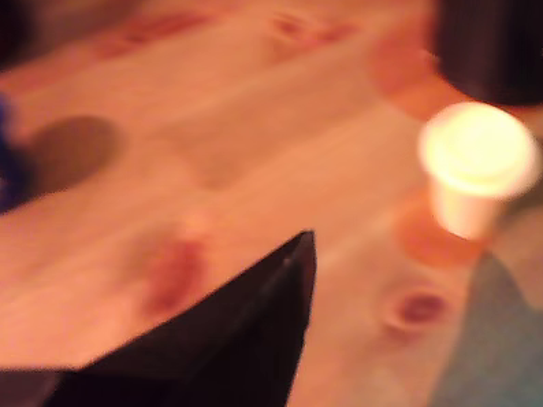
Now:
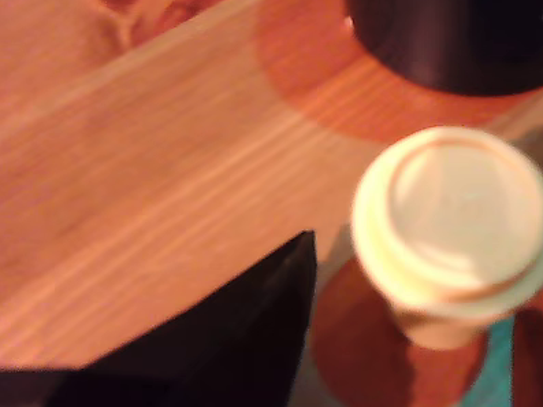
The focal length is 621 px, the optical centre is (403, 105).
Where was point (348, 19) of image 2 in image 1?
[428, 53]
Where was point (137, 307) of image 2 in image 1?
[295, 195]
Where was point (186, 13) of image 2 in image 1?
[326, 40]
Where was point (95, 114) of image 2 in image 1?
[272, 93]
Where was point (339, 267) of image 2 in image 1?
[407, 190]
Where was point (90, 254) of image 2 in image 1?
[270, 166]
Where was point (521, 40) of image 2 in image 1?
[532, 71]
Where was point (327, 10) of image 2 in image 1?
[414, 46]
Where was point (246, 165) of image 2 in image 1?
[358, 130]
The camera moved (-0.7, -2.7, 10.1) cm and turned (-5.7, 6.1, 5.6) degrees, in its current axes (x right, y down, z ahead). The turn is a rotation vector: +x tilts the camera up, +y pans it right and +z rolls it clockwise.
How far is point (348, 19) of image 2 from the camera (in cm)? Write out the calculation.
Match in image 1: (428, 53)
Lens distortion: small
Corrected for the turn = (428, 53) rotated by (5.7, -6.1, -5.6) degrees = (353, -9)
Shift in y = -9 - 19 = -28 px
Pixels from centre = -9 - 105 = -114 px
Depth = (focal length · move down - pixels from centre · move ahead) / shift = (621 · (-2.7) - (-114) · 10.1) / (-28) = (-1676.7 - (-1151.4)) / (-28) = -525.3 / (-28) = 18.8 cm
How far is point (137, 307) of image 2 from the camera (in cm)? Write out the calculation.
Match in image 1: (295, 195)
Lens distortion: small
Corrected for the turn = (295, 195) rotated by (5.7, -6.1, -5.6) degrees = (233, 148)
Shift in y = 148 - 307 = -159 px
Pixels from centre = 148 - 105 = 43 px
Depth = (focal length · move down - pixels from centre · move ahead) / shift = (621 · (-2.7) - 43 · 10.1) / (-159) = (-1676.7 - 434.3) / (-159) = -2111 / (-159) = 13.3 cm
